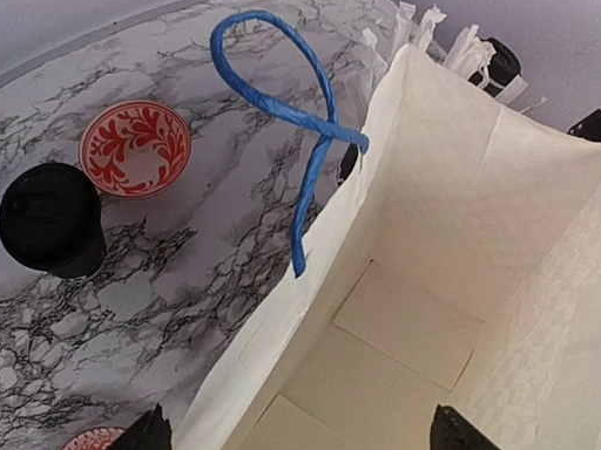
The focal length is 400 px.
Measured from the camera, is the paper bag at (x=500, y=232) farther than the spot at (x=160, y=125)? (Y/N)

N

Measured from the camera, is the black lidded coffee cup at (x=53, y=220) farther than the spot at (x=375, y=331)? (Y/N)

N

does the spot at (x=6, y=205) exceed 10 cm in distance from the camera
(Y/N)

Y

